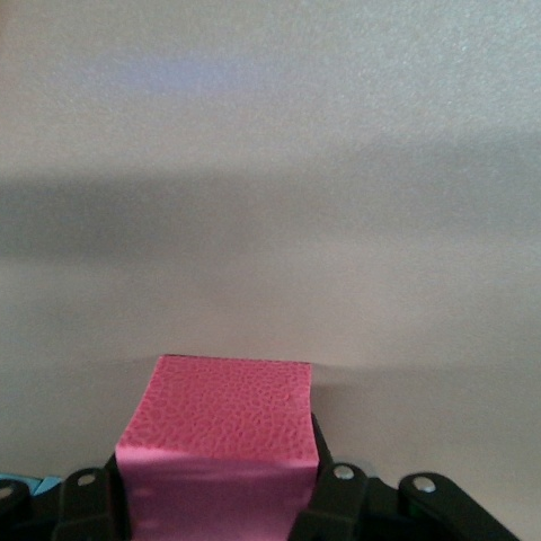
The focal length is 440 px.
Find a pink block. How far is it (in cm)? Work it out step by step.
Location: (216, 457)
Opposite edges: (116, 448), (315, 448)
Apparent size = 315 - 116 = 199 px
Physical size: about 5.5 cm
Depth = focal length * physical size / apparent size = 440 * 5.5 / 199 = 12.2 cm
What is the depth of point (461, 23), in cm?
13.0
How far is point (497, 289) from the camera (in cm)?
15.5
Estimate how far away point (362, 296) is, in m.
0.16
